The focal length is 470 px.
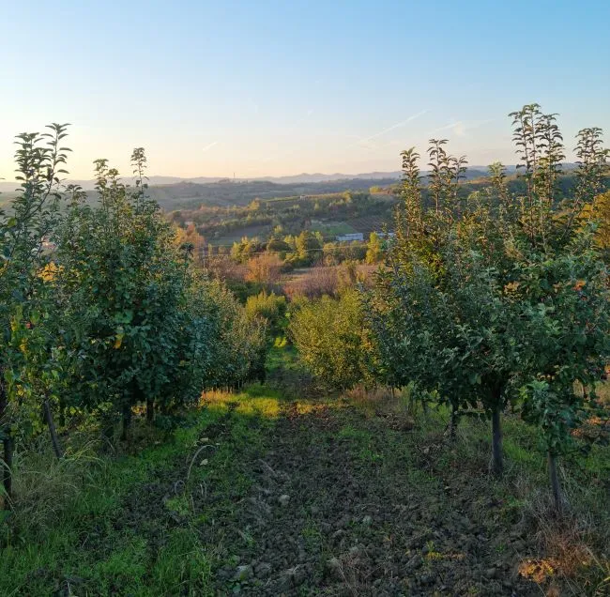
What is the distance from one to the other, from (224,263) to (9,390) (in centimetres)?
3192

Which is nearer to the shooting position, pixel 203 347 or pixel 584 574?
pixel 584 574

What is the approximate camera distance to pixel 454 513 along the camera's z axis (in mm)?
4773

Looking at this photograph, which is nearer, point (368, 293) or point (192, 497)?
point (192, 497)

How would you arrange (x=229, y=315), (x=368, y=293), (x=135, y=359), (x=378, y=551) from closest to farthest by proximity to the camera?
(x=378, y=551), (x=135, y=359), (x=368, y=293), (x=229, y=315)

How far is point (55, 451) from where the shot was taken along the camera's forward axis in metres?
5.55

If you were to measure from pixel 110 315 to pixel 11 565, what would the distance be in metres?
3.04

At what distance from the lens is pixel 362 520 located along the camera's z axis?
15.5 feet

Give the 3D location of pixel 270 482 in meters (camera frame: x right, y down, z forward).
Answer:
(-0.43, 2.28, 5.82)

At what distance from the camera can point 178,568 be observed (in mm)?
3811

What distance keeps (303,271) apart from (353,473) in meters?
34.0

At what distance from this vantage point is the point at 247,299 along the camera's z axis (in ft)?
90.5

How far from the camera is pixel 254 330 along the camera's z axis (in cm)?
1498

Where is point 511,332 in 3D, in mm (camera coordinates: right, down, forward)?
(1902, 315, 4293)

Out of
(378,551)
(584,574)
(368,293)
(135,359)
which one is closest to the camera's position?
(584,574)

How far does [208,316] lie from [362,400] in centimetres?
413

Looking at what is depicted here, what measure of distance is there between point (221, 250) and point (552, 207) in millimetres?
38491

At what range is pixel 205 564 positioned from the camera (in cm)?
388

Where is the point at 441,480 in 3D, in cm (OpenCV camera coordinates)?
(168, 223, 574)

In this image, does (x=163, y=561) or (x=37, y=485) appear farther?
(x=37, y=485)

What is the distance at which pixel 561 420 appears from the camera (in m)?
3.86

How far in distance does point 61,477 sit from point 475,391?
4.67m

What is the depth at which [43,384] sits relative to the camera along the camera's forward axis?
16.2 ft
